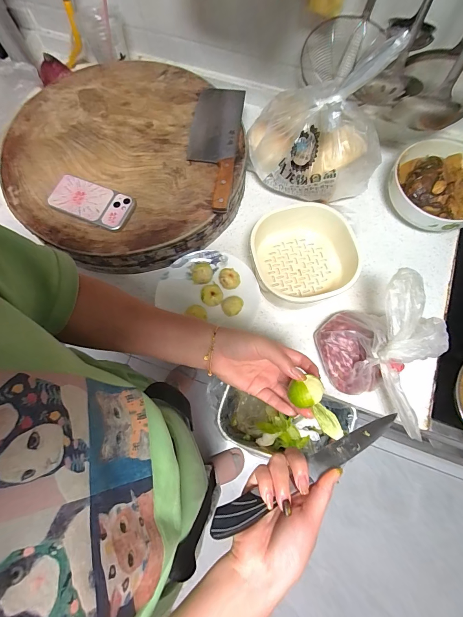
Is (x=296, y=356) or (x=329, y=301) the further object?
(x=329, y=301)

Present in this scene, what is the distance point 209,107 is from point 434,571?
161.3 centimetres

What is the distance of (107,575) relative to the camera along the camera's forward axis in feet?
0.629

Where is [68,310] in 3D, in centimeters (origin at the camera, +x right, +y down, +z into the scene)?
(-17.5, 0.2, 32.3)

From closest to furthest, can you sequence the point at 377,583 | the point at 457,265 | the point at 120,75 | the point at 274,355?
the point at 274,355 → the point at 457,265 → the point at 120,75 → the point at 377,583

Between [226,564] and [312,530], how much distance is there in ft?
0.276

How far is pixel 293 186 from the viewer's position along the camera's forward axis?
55.6 centimetres

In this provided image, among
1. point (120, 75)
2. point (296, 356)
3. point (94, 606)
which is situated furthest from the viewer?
point (120, 75)

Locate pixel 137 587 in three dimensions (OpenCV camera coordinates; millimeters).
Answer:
(-68, 203, 218)

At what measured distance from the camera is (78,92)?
2.096 ft

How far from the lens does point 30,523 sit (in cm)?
16.8

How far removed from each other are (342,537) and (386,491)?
247 mm

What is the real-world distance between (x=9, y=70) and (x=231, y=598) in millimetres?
1034

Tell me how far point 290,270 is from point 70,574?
1.664 feet

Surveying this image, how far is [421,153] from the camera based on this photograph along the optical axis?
1.961 feet

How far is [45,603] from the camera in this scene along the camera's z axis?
155 millimetres

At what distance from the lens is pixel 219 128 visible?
0.591 meters

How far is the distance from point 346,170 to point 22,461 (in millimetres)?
570

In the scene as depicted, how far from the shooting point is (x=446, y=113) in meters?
0.471

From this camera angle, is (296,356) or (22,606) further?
(296,356)

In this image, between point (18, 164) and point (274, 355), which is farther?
point (18, 164)

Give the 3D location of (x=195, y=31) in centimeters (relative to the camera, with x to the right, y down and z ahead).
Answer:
(-7.4, -57.4, 62.2)

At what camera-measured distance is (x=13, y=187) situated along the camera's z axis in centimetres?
55.9
